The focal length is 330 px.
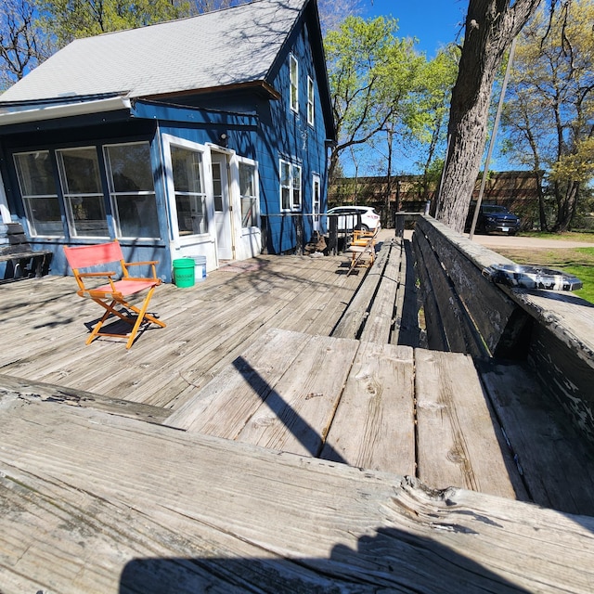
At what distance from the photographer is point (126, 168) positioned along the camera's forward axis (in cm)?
532

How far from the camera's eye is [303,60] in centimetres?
988

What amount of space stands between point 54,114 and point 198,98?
3239 millimetres

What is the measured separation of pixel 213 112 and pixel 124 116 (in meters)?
1.88

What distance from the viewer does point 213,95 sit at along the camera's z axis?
7.01m

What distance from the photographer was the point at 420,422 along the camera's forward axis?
44.5 inches

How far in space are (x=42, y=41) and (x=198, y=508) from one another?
2501 cm

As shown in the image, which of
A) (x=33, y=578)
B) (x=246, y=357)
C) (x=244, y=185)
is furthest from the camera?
(x=244, y=185)

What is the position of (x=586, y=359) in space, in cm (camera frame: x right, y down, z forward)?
(71, 15, 80)

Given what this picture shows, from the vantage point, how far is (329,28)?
18484 mm

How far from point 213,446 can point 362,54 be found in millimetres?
20989

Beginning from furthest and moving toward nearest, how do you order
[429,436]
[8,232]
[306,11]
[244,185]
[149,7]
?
1. [149,7]
2. [306,11]
3. [244,185]
4. [8,232]
5. [429,436]

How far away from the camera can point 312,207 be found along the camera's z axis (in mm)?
12164

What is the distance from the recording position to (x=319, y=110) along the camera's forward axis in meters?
12.4

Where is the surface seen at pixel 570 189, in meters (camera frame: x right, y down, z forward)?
(13.42, -5.26, 15.98)

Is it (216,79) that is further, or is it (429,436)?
(216,79)

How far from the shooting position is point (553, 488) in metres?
0.84

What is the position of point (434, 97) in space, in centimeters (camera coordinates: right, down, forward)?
(773, -1116, 1825)

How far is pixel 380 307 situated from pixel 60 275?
601cm

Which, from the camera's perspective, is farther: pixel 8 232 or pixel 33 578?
pixel 8 232

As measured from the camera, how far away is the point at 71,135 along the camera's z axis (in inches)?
209

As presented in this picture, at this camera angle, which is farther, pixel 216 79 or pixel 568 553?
pixel 216 79

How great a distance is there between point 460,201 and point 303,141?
6502 mm
